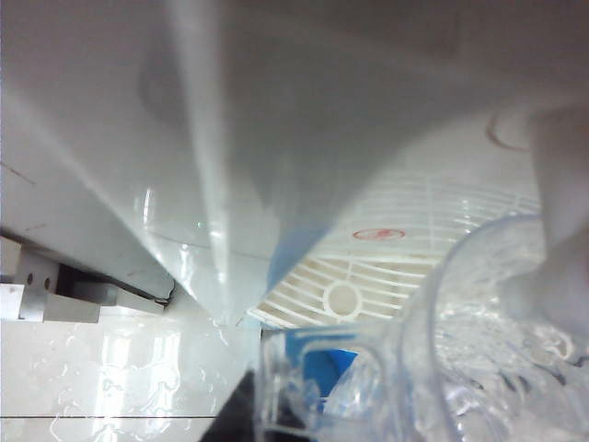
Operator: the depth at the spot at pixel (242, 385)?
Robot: 9.0 centimetres
